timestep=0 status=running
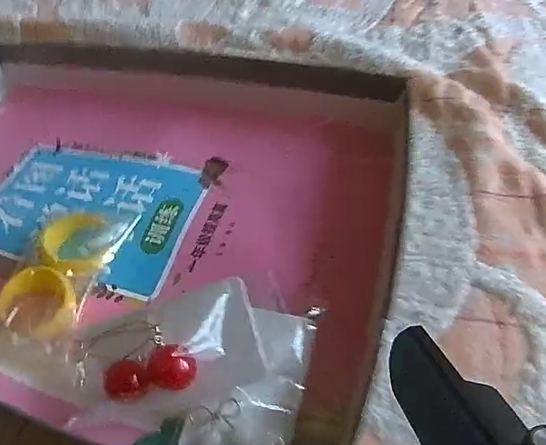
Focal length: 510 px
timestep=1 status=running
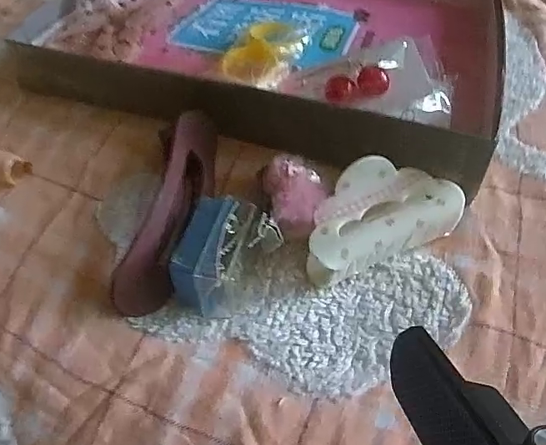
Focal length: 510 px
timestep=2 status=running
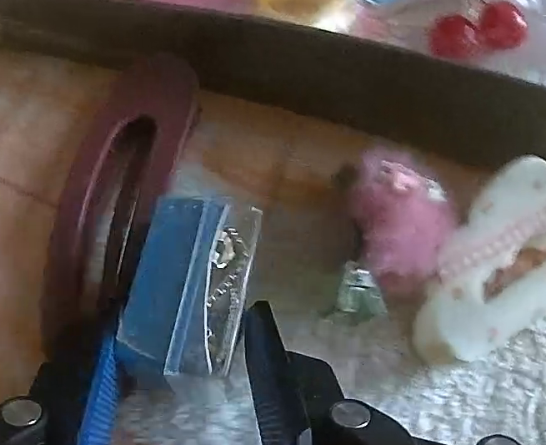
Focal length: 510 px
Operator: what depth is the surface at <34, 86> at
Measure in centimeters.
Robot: 19.0 cm
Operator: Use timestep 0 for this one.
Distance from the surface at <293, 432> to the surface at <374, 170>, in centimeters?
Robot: 15.0 cm
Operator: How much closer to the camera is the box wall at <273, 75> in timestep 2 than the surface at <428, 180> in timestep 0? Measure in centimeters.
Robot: 11.3 cm
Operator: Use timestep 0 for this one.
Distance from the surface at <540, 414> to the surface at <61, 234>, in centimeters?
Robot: 23.2 cm
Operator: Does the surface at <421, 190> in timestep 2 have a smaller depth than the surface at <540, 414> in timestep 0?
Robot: yep
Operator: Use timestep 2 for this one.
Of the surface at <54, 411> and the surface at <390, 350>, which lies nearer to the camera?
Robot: the surface at <54, 411>
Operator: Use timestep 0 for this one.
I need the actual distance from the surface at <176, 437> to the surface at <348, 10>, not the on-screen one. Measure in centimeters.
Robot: 36.8 cm
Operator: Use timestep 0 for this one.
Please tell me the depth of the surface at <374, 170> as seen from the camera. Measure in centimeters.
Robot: 27.8 cm
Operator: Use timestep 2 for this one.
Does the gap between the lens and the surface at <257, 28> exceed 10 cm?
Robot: yep
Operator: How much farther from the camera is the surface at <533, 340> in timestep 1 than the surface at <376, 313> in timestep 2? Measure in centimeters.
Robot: 8.0 cm
